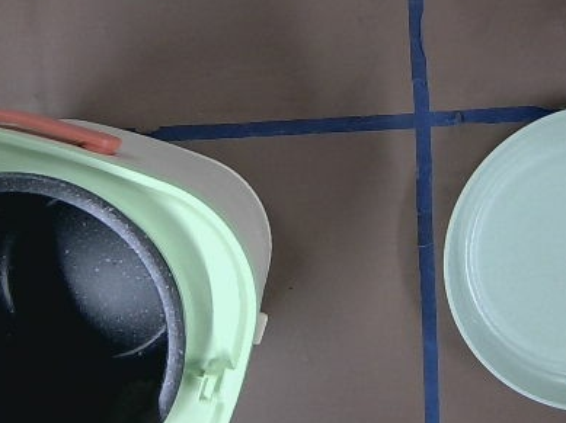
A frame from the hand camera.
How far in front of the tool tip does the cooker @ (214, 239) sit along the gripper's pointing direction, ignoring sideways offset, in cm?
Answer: The cooker @ (214, 239) is 12.6 cm ahead.
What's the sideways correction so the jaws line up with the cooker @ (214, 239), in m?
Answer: 0.054 m to the left, more or less.
